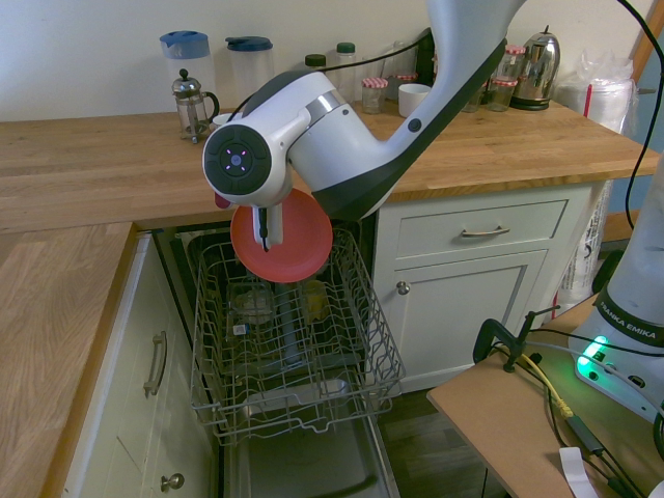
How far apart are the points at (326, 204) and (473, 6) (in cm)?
23.8
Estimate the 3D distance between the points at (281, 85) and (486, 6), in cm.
21.0
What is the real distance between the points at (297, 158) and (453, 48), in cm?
19.2
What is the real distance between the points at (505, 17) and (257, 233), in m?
0.382
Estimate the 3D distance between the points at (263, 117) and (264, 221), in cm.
18.6
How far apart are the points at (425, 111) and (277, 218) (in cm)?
28.8
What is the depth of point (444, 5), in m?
0.383
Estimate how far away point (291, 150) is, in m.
0.457
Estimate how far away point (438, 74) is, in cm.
41.6
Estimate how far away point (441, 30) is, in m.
0.397
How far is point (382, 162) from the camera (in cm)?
44.1
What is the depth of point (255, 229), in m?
0.586
